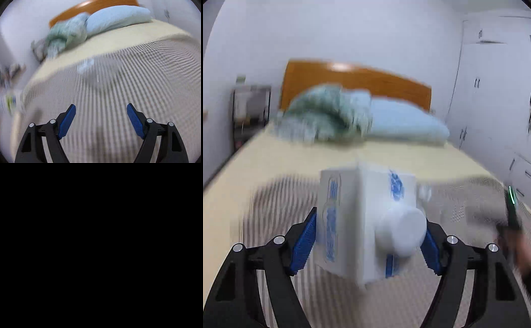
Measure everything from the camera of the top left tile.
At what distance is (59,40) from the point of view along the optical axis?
0.641 meters

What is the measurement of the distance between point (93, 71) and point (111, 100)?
6.09 inches

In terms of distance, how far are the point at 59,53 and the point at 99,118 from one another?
0.804 metres

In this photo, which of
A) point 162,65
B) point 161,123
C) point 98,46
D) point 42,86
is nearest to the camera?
point 161,123

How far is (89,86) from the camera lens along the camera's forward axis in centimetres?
27.5

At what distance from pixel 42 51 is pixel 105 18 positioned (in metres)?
1.340

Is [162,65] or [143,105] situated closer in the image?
[143,105]

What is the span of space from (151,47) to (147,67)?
152 millimetres

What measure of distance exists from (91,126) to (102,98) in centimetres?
8.3

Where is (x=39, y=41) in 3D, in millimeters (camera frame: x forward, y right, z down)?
(1169, -1251, -846)

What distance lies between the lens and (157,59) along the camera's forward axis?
0.822 ft

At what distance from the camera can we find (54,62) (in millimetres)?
622

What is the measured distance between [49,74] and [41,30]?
153.1 centimetres

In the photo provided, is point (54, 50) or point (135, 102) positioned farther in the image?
point (54, 50)

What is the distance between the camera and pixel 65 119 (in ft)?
0.246

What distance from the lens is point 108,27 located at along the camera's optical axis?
0.719 m

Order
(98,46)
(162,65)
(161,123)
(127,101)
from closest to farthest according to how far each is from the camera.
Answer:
(161,123), (127,101), (162,65), (98,46)

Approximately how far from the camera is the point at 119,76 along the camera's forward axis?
0.853 ft

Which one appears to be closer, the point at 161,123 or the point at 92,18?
the point at 161,123

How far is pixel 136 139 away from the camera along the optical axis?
0.406 ft

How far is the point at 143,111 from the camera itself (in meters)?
0.162

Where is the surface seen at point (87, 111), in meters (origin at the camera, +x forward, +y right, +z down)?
(0.208, -0.036, 0.083)

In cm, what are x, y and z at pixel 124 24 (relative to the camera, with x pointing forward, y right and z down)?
(69.5, 25.1, -61.7)
